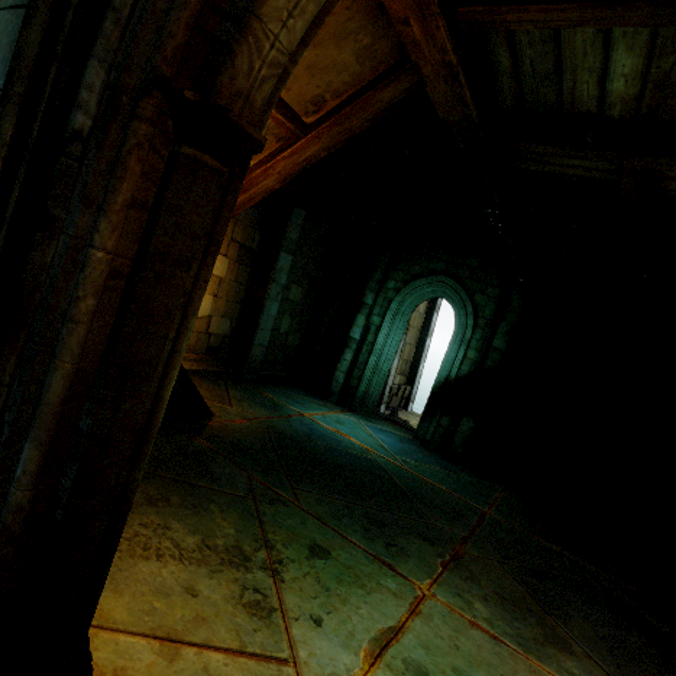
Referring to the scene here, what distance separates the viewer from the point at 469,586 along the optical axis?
19.2ft

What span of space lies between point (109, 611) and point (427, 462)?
8.51 m

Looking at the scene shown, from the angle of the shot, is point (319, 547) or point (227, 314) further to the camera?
point (227, 314)

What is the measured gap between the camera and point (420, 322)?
71.6ft

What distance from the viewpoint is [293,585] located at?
4435 mm

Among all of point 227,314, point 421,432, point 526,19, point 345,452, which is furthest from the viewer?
point 421,432

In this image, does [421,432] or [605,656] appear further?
[421,432]

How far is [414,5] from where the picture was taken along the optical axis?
304cm

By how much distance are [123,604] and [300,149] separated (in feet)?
13.1

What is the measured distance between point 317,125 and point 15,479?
353cm

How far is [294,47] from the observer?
67.8 inches

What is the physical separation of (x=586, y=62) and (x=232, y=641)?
519 cm

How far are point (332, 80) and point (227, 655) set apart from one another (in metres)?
4.43

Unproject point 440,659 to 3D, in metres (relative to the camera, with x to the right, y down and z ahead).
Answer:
(0.89, 2.85, 4.30)

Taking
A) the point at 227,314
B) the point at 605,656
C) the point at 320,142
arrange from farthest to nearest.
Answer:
the point at 227,314
the point at 605,656
the point at 320,142

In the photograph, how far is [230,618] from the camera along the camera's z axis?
3.69 m

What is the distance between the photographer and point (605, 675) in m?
5.16

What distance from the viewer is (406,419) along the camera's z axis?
66.9 ft

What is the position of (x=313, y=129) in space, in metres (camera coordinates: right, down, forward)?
(-0.23, -1.83, 4.01)

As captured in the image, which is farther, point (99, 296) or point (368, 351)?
point (368, 351)

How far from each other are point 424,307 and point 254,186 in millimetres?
18054

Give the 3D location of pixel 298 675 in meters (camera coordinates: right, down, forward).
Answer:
(-0.30, 2.47, 3.44)

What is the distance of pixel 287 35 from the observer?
1661 millimetres
